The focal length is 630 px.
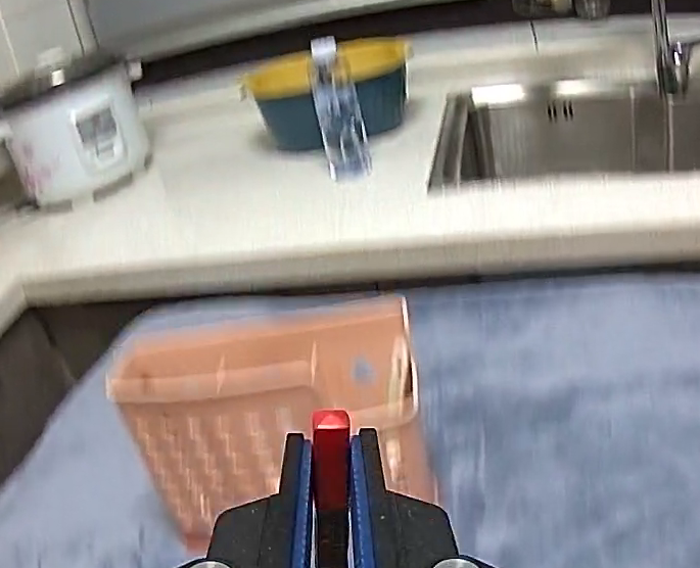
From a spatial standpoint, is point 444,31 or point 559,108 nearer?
point 559,108

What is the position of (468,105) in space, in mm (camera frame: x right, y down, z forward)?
(202, -303, 1036)

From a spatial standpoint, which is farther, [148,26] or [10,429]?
[148,26]

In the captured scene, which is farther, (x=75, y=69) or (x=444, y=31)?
(x=444, y=31)

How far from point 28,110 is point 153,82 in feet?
1.52

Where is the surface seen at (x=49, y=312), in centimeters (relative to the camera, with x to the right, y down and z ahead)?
(-43.5, 3.9, 84.8)

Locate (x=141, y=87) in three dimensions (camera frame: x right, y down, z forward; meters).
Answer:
(-0.472, -0.451, 1.344)

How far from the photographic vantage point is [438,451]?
1.515 ft

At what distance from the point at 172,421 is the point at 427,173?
1.748ft

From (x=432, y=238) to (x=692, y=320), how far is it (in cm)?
27.6

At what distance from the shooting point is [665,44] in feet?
2.91

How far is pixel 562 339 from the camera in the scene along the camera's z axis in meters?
0.54

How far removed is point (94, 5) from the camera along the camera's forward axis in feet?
3.98

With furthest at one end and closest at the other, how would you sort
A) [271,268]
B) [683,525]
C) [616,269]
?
[271,268], [616,269], [683,525]

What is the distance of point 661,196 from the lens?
0.63 metres

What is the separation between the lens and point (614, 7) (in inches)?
41.53

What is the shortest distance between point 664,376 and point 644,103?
0.69 m

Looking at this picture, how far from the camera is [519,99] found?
1043 millimetres

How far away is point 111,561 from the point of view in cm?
42.7

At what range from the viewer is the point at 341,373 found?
41.3 centimetres

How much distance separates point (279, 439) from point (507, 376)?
231 mm

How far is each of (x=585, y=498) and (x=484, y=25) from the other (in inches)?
39.18

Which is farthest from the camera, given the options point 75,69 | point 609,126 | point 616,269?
point 609,126
